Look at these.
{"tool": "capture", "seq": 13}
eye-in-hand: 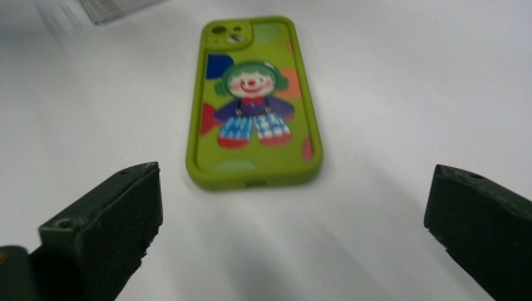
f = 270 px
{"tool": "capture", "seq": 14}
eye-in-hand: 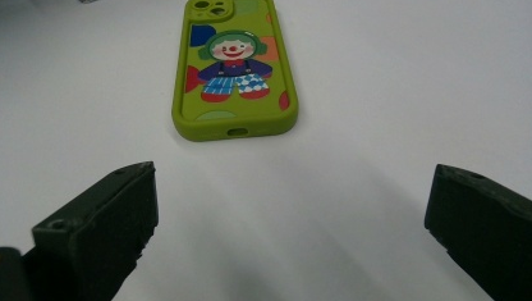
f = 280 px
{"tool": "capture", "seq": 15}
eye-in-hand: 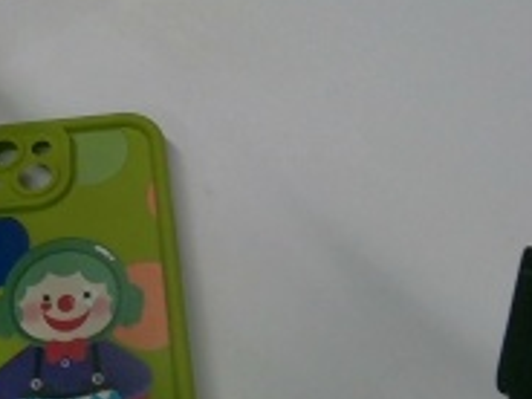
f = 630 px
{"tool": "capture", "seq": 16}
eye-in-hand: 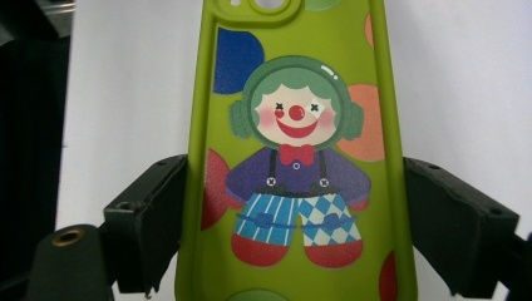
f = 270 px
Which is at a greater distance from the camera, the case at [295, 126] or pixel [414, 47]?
Measured from the camera, the farther of the case at [295, 126] and pixel [414, 47] is pixel [414, 47].
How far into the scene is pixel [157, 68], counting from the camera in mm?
In camera coordinates, pixel [157, 68] has a depth of 207 millimetres.
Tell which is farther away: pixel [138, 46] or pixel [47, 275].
Comparing pixel [47, 275] and pixel [138, 46], the more distant object is pixel [138, 46].
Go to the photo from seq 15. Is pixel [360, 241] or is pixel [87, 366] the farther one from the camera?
Of pixel [360, 241] and pixel [87, 366], the one sitting further away is pixel [360, 241].
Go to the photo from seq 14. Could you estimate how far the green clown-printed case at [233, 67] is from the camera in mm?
The range from the camera to the green clown-printed case at [233, 67] is 186 millimetres.
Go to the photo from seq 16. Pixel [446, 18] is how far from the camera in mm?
The camera sees pixel [446, 18] at a depth of 220 millimetres.
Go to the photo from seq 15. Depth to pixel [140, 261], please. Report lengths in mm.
The picture puts pixel [140, 261] at a depth of 200 millimetres.
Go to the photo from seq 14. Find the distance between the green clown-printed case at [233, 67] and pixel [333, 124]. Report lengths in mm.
The green clown-printed case at [233, 67] and pixel [333, 124] are 76 millimetres apart.
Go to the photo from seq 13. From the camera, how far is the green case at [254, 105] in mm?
The distance between the camera and the green case at [254, 105] comes out to 170 millimetres.
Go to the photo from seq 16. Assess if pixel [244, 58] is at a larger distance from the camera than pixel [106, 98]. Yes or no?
No.
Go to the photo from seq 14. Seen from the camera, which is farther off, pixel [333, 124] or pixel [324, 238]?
Of pixel [333, 124] and pixel [324, 238], the one farther from the camera is pixel [333, 124].
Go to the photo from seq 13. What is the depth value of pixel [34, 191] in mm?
In camera coordinates, pixel [34, 191] has a depth of 155 millimetres.
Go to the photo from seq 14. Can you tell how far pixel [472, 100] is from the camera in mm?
As far as I can tell, pixel [472, 100] is 181 millimetres from the camera.
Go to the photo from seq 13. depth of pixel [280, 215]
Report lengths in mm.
Relative to the camera, pixel [280, 215] sits at a depth of 140 millimetres.
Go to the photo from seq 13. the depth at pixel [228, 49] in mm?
The z-distance from the camera to pixel [228, 49] is 202 millimetres.
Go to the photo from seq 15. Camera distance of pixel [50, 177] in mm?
In camera coordinates, pixel [50, 177] has a depth of 216 millimetres.
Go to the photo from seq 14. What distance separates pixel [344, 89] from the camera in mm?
The distance from the camera to pixel [344, 89] is 188 millimetres.
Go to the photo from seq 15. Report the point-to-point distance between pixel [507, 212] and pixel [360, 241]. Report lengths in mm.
As the crow flies, pixel [507, 212] to pixel [360, 241] is 54 millimetres.
